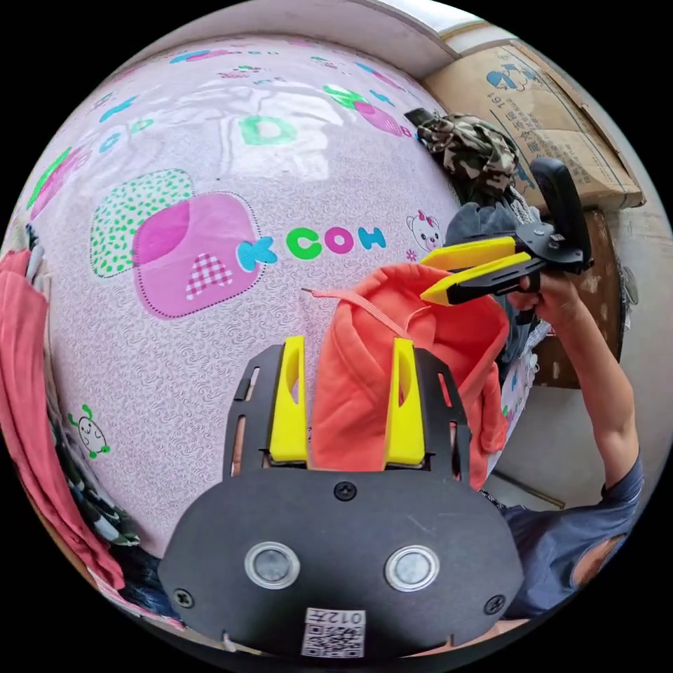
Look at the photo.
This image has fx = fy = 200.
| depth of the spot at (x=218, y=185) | 16.3 centimeters |
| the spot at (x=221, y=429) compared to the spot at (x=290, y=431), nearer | The spot at (x=290, y=431) |
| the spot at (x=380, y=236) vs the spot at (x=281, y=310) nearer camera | The spot at (x=281, y=310) |
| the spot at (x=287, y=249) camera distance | 20.9 centimeters |
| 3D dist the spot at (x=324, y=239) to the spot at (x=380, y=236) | 9.7 centimeters |
